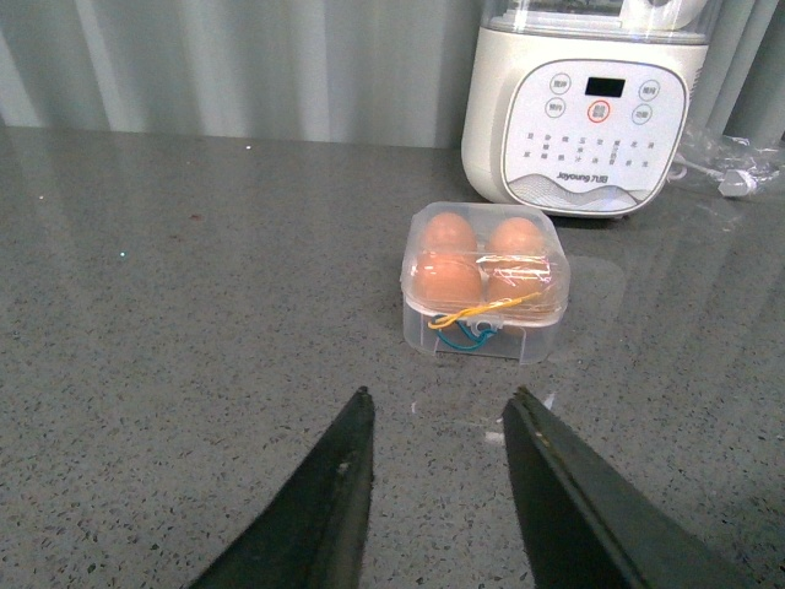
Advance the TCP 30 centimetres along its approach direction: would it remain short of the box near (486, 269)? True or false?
False.
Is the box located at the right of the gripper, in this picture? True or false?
True.
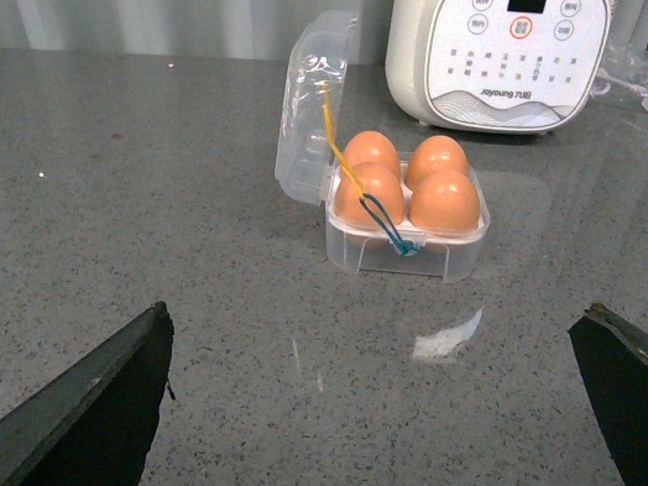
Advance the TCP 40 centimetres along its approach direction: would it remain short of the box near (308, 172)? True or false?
False.
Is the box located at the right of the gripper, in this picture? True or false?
False.
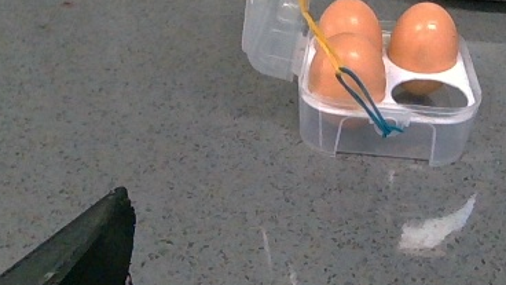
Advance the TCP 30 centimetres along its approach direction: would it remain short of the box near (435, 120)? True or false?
False.
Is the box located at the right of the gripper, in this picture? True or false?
True.
